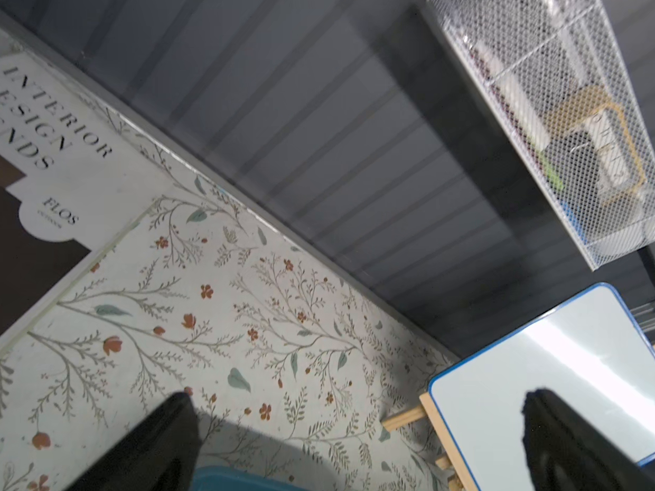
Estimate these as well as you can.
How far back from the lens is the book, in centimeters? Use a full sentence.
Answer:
The book is at a depth of 26.6cm.
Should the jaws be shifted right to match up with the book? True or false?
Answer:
False.
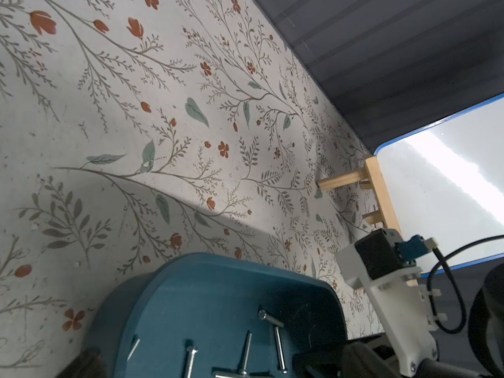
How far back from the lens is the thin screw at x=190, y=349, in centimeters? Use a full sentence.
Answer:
The thin screw at x=190, y=349 is at a depth of 20.8cm.
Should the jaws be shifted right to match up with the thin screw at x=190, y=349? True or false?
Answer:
False.
